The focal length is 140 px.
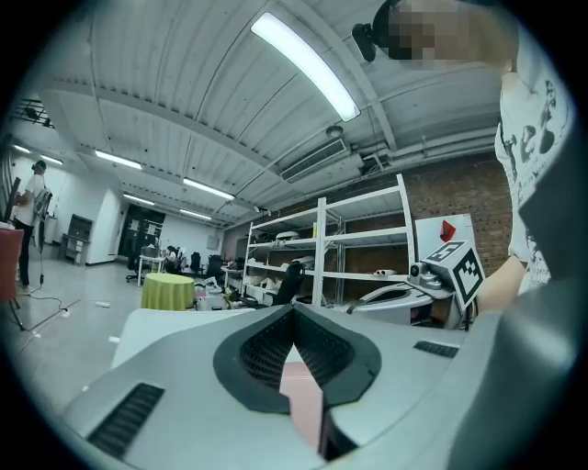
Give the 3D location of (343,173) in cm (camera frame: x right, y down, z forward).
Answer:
(82.7, -100.9, 211.1)

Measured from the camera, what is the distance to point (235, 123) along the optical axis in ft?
5.400

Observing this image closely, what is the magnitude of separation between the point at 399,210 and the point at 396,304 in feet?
6.547

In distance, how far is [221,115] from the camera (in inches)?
58.31

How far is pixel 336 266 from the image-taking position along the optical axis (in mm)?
2173

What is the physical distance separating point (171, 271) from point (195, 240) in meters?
1.940

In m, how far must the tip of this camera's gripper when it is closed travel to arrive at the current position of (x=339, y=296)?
2.146

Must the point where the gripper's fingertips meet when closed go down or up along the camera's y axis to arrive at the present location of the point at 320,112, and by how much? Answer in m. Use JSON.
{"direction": "up", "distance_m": 1.649}

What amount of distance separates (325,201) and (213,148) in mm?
2260

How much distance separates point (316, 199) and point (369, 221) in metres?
1.289

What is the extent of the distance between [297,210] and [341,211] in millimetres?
1505

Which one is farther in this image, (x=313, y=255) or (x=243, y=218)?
(x=243, y=218)

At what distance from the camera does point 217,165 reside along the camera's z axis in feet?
8.590

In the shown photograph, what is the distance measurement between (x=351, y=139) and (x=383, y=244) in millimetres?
1636

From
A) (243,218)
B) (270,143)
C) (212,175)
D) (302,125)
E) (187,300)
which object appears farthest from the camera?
(243,218)

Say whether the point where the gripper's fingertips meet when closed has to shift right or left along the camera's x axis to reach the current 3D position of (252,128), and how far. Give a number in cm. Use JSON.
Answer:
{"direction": "left", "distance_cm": 62.6}

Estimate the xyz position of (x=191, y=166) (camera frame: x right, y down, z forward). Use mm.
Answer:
(-2327, -1572, 2582)

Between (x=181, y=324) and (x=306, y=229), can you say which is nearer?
(x=181, y=324)

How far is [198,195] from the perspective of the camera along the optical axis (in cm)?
409.4

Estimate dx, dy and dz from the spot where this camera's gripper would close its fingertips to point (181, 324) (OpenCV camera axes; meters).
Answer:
(-0.434, 0.290, 0.279)

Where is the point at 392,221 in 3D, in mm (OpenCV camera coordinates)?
(1398, -186, 1701)

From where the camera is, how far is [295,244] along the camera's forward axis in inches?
87.23

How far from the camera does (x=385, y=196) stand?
134.3cm

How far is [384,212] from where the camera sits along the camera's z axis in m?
1.742

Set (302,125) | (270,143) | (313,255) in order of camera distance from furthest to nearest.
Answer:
1. (313,255)
2. (270,143)
3. (302,125)

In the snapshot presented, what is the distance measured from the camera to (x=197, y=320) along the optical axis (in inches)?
18.02

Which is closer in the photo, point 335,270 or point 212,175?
point 335,270
